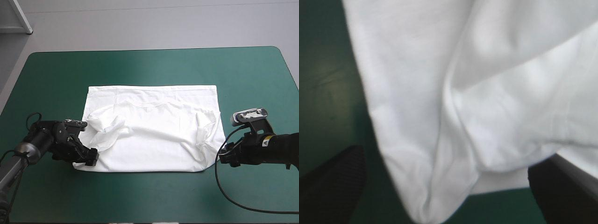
Query: For this image, is the camera closer to the point at column 531, row 37 or not, when compared with the point at column 413, row 202? Yes or no?
Result: yes
Query: For this image, is the camera closer to the point at column 338, row 209 or not, when compared with the T-shirt near column 486, row 93? Yes or no?
Result: yes
Query: Tell me the distance from the viewpoint to the point at column 314, row 166. Report lengths in millimeters. A rough figure will do. Answer in a sentence.
Result: From the lens, the point at column 314, row 166 is about 128 mm away.
Query: i need the depth for the point at column 320, row 133
Report lengths in millimeters. A rough figure will do. Answer in a sentence.
Result: Looking through the camera, the point at column 320, row 133 is about 123 mm away.
Query: Guess how far the point at column 470, row 188 is from the lens. Report lengths in millimeters. A rough figure will do. Answer in a sentence.
Result: In this image, the depth of the point at column 470, row 188 is roughly 120 mm.
